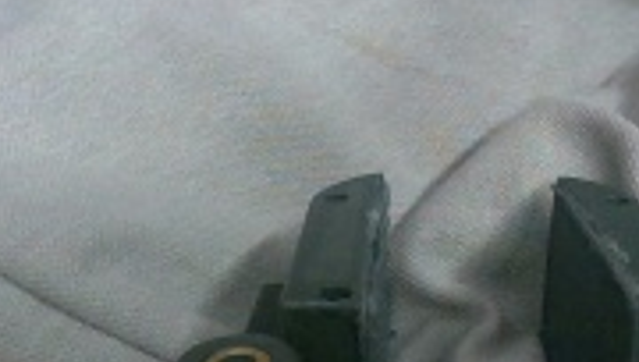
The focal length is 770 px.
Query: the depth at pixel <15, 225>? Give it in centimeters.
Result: About 11.6 cm from the camera.
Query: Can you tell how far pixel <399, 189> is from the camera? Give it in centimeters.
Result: Around 11.2 cm.
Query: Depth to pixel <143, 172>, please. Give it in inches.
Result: Looks like 4.3 in.
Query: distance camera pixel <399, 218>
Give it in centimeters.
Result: Estimated at 10.7 cm.
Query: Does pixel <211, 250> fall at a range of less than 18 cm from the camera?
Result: Yes
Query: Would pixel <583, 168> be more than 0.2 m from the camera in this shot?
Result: No
